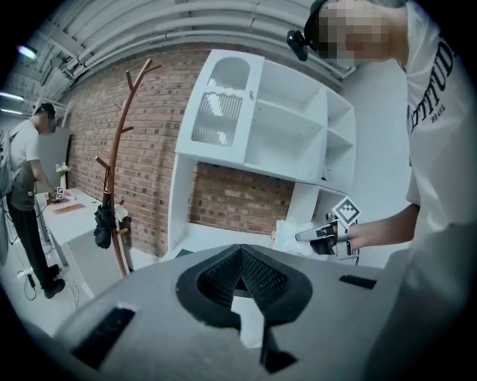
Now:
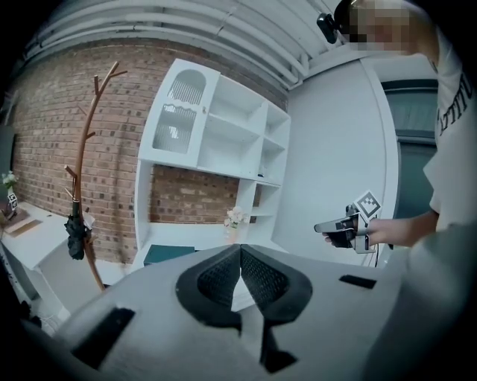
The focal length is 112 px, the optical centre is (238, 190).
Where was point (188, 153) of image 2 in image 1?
[233, 146]
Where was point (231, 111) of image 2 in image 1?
[282, 102]
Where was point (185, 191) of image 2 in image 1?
[229, 193]
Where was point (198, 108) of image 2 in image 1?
[244, 93]
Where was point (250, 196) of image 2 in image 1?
[310, 205]
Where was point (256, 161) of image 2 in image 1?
[318, 160]
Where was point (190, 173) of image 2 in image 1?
[236, 173]
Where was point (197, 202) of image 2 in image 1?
[242, 206]
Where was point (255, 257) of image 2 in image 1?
on the gripper
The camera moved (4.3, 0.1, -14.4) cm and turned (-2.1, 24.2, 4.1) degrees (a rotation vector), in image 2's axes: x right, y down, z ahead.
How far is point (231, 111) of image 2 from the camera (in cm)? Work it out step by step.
Match in image 1: (282, 102)
Lens distortion: too large to triangulate
Depth ≈ 84.9 cm
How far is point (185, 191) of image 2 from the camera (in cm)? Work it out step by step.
Match in image 1: (229, 193)
Lens distortion: small
Without the rotation = (229, 193) rotated by (2.1, -24.2, -4.1) degrees = (177, 192)
Parallax in x = 177 - 185 = -8 px, too small to triangulate
Depth ≈ 84.8 cm
